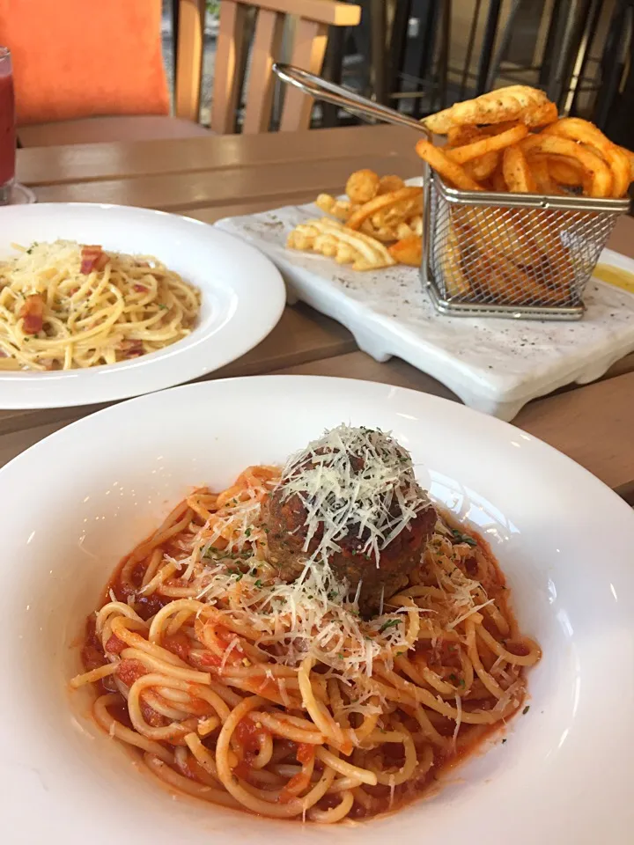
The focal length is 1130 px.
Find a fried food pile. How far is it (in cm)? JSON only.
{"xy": [367, 224], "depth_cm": 71.0}
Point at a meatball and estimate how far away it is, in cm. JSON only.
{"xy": [350, 514], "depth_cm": 42.3}
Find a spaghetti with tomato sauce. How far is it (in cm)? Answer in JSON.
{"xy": [307, 645], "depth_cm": 43.6}
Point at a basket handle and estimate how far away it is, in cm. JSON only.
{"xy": [343, 97], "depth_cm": 66.2}
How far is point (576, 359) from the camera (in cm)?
59.0
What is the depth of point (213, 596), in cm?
45.1
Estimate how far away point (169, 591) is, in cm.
46.6
